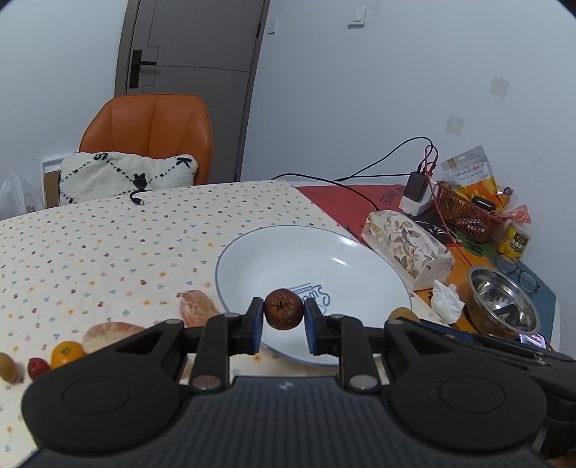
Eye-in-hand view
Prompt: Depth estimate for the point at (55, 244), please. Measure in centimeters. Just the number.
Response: 27.2

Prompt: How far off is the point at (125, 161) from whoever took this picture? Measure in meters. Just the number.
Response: 0.669

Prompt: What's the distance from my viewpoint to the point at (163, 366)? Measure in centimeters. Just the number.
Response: 6.7

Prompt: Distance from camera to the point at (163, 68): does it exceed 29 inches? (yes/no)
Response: Yes.

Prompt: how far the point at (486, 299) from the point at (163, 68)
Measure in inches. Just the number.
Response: 67.1

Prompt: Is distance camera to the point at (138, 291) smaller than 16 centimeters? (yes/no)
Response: No.

